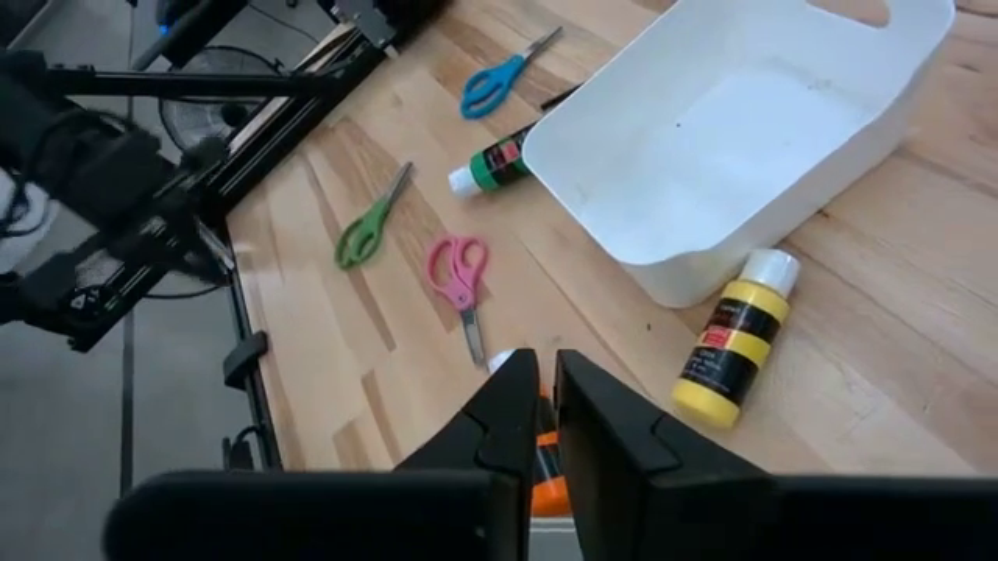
Input: Adding atmospheric haze in post, where far objects fade toward gray, which of the blue-handled scissors or the yellow bottle seen at 729,356 would keep more of its original color?
Output: The yellow bottle.
Input: Flicking between left and right images of a stereo camera here, which would appear to jump less: the yellow bottle seen at 729,356 or the blue-handled scissors?
Output: The blue-handled scissors.
Input: Along the camera's left-right direction, which way would the yellow bottle seen at 729,356 have to move to get farther from the blue-handled scissors: right or left?
Output: Right.
Input: Would a gripper moving from the blue-handled scissors to the yellow bottle seen at 729,356 need to go leftward in the frame?
Output: No.
Input: Cutting away the image from the bottom up, is the blue-handled scissors gone before the yellow bottle seen at 729,356?
Output: No.
